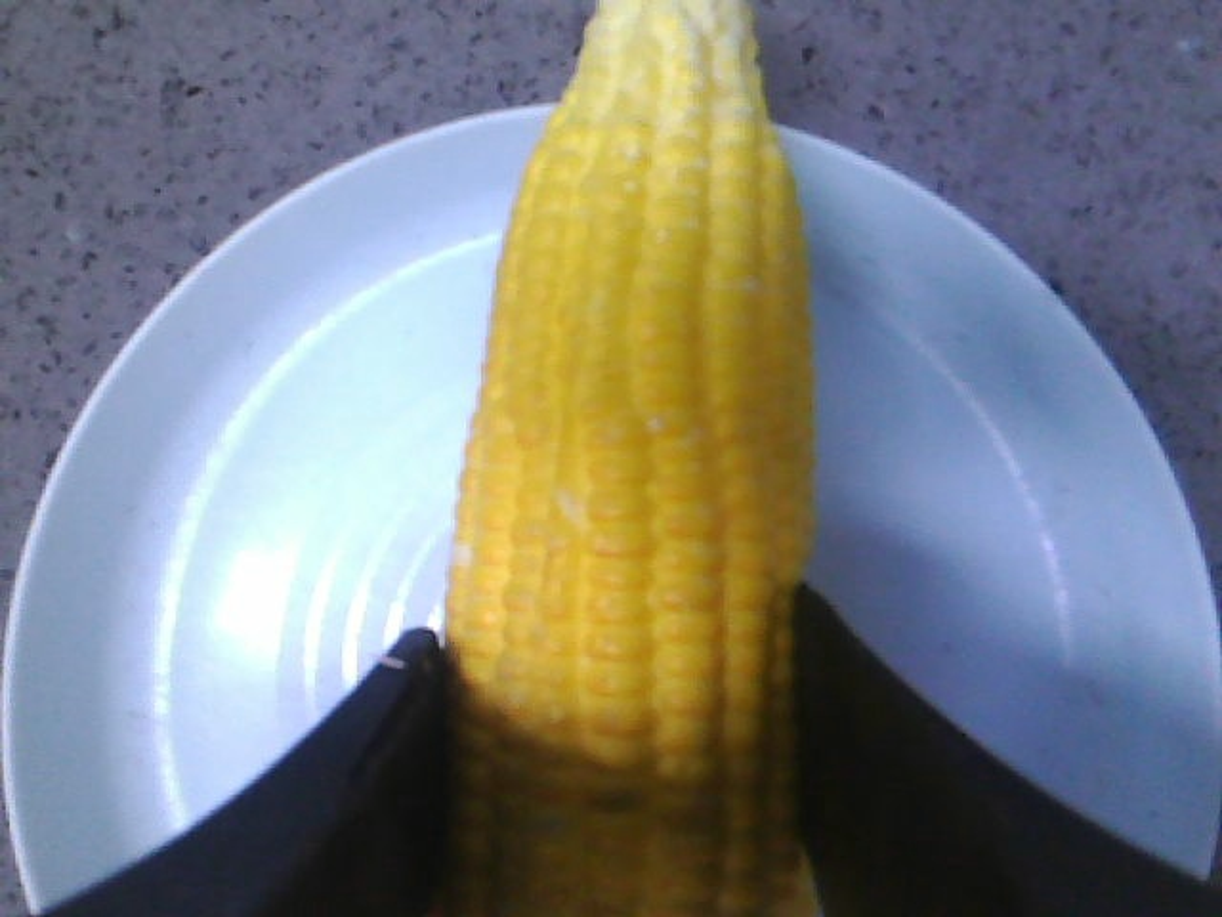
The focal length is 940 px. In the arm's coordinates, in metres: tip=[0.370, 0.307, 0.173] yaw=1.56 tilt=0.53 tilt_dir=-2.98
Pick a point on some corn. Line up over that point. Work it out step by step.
Corn: pixel (642, 518)
Spot straight below the gripper: (629, 694)
Gap right in the picture ~ 0.003 m
Gap up in the picture ~ 0.021 m
Picture right, in the arm's axes = (cos(yaw), sin(yaw)) = (cos(1.56), sin(1.56)) = (0.011, 1.000)
Picture up, in the arm's axes = (-sin(yaw), cos(yaw)) = (-1.000, 0.011)
Move = gap right * picture right + gap up * picture up = 0.003 * (0.011, 1.000) + 0.021 * (-1.000, 0.011) = (-0.021, 0.003) m
New position = tip + move = (0.370, 0.307) + (-0.021, 0.003) = (0.349, 0.310) m
Length of the move = sqrt((-0.021)**2 + 0.003**2) = 0.021 m
Already lined up (within 0.02 m)? 0.021 >= 0.02, so no
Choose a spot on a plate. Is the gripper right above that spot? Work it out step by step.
Plate: pixel (230, 572)
Spot straight below the gripper: (629, 694)
Gap right in the picture ~ -0.073 m
Gap up in the picture ~ 0.017 m
Picture right, in the arm's axes = (cos(yaw), sin(yaw)) = (cos(1.56), sin(1.56)) = (0.011, 1.000)
Picture up, in the arm's axes = (-sin(yaw), cos(yaw)) = (-1.000, 0.011)
Move = gap right * picture right + gap up * picture up = -0.073 * (0.011, 1.000) + 0.017 * (-1.000, 0.011) = (-0.018, -0.073) m
New position = tip + move = (0.370, 0.307) + (-0.018, -0.073) = (0.352, 0.234) m
Length of the move = sqrt((-0.018)**2 + (-0.073)**2) = 0.075 m
Lined up (within 0.02 m)? 0.075 >= 0.02, so no
